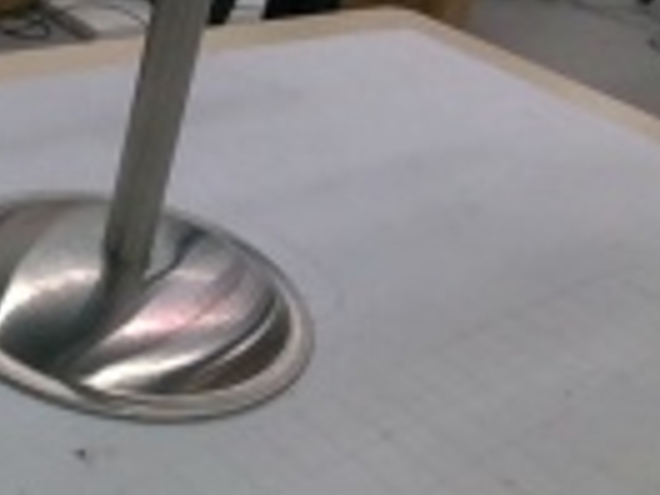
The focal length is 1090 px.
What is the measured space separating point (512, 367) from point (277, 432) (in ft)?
0.384

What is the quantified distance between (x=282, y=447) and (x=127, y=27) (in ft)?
7.354

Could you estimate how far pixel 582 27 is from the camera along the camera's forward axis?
354.6cm

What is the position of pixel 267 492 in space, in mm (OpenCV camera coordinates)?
(-20, 75, 338)

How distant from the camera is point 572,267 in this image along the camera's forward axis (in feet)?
1.763

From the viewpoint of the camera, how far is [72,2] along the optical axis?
2.552 metres

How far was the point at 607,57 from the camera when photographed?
3314 mm

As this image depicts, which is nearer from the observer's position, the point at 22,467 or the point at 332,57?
the point at 22,467

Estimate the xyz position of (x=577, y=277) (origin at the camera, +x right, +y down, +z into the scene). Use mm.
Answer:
(107, 14, 531)

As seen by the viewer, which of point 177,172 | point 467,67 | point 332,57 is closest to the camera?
point 177,172

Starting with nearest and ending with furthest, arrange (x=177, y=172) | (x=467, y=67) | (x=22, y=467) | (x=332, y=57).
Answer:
(x=22, y=467) → (x=177, y=172) → (x=332, y=57) → (x=467, y=67)

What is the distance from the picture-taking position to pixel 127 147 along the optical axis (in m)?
0.375

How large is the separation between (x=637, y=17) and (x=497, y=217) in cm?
339.7

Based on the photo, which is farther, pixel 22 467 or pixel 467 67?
pixel 467 67

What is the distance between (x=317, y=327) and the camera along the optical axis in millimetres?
431

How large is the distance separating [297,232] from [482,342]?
0.094 m

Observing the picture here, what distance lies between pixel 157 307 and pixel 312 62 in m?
0.339

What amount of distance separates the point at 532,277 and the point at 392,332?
4.03 inches

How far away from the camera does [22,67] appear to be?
0.580 meters

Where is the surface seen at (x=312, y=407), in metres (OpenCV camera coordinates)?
(-0.008, 0.055, 0.384)

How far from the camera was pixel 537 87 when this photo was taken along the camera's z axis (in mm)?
776

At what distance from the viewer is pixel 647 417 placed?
1.451 ft
